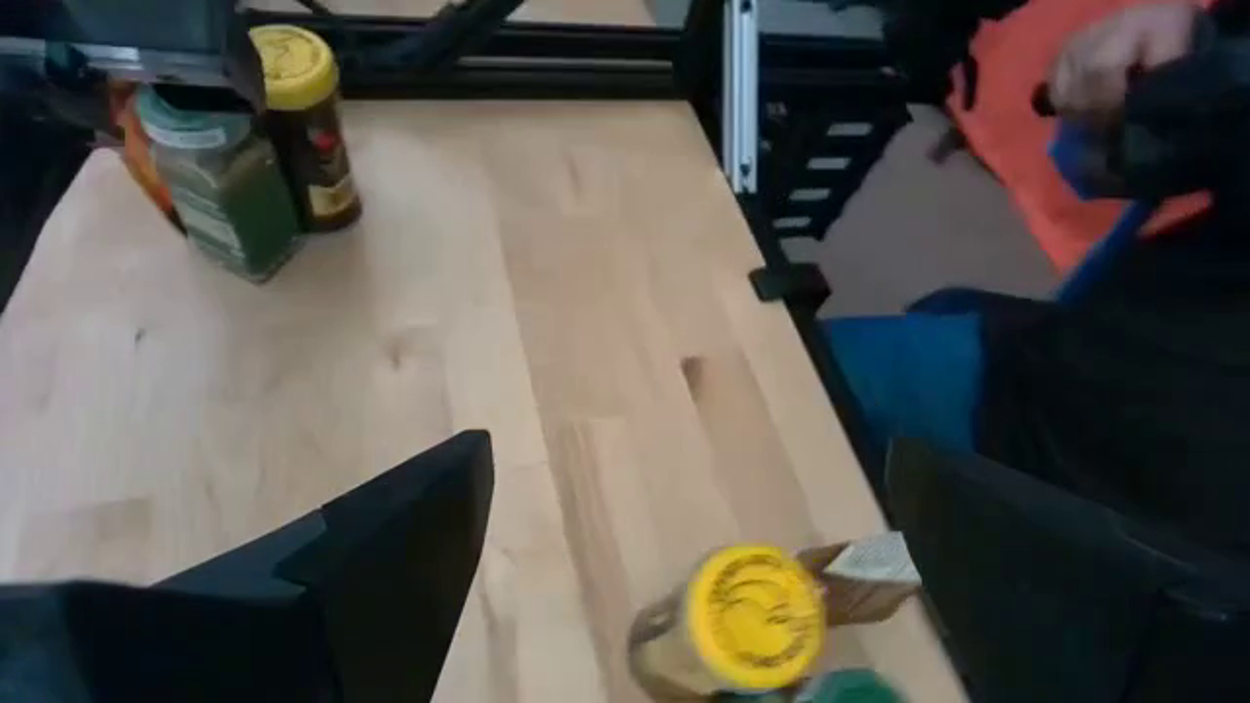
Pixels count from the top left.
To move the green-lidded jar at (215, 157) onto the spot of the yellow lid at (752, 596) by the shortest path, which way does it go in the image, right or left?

right

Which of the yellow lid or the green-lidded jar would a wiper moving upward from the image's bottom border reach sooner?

the yellow lid

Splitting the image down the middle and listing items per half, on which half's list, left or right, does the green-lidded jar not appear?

right

